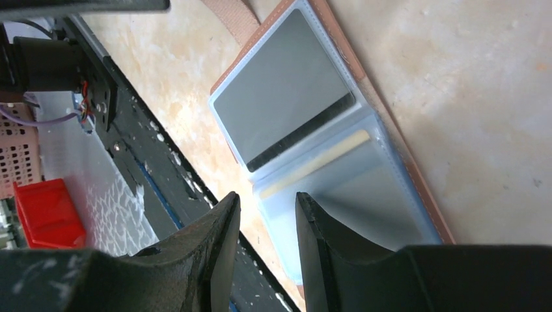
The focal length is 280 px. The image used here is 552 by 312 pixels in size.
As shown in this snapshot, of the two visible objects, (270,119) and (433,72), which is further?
(270,119)

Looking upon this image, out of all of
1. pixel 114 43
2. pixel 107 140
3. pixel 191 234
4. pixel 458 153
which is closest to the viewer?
pixel 191 234

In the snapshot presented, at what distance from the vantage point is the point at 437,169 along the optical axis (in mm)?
118

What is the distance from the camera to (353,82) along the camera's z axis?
0.127m

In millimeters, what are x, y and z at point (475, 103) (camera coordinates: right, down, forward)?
(75, -21, 105)

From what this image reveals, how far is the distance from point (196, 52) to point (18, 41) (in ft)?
0.830

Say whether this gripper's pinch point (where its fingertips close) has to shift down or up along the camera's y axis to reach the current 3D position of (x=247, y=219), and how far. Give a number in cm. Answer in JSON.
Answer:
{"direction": "down", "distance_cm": 2.6}

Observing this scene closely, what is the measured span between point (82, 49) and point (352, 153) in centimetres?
37.5

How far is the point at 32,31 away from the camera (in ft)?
1.611

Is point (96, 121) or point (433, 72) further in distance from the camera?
point (96, 121)

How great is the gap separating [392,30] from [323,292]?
107 mm

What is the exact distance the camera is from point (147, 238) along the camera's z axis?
345 millimetres

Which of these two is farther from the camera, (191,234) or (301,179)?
(301,179)

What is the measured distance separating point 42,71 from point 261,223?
0.320 meters

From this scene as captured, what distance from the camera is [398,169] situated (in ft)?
0.392

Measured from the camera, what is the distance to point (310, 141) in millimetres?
148

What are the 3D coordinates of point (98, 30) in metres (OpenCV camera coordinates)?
(-0.212, -0.152, 0.331)

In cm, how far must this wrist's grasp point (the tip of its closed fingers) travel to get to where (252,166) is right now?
3.7

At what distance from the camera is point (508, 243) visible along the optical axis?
0.356ft

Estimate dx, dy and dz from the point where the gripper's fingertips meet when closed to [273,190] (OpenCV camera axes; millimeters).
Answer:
(2, 0, 25)

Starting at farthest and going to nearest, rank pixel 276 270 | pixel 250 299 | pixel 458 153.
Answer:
pixel 250 299, pixel 276 270, pixel 458 153

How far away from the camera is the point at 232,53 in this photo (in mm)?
186

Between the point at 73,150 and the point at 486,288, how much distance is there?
610mm

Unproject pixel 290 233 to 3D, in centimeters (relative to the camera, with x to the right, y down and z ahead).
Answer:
(0.9, 4.6, 17.1)

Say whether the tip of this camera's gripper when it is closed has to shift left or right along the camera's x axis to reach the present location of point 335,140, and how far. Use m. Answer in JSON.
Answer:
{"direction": "right", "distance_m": 0.033}

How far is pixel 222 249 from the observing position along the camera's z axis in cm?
9.3

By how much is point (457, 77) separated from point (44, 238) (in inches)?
26.28
